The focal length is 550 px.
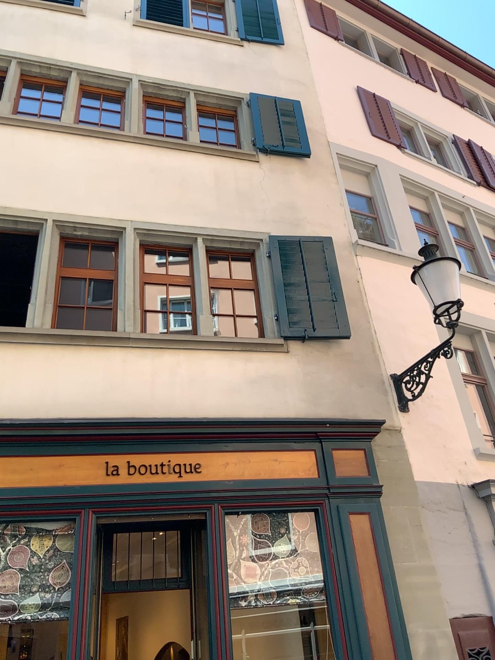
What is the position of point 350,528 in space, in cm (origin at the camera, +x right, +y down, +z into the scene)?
(87, 171, 471)

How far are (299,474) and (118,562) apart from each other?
1.68m

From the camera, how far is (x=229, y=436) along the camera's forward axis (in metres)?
4.97

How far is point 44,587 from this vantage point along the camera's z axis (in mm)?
4184

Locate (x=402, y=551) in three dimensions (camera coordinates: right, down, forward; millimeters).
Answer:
(1340, 1948, 4812)

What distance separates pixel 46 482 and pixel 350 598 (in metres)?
2.61

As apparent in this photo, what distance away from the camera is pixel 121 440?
185 inches

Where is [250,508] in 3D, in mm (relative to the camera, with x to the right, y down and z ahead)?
(14, 1541, 4734)

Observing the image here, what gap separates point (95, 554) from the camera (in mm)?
4293

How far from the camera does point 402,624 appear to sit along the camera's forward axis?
14.5 ft

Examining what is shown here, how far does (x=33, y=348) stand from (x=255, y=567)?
8.90 ft

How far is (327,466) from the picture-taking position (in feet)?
16.3

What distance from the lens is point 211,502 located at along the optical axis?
15.2 ft

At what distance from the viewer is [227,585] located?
14.3 feet

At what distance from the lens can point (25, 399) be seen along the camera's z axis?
4.72 m
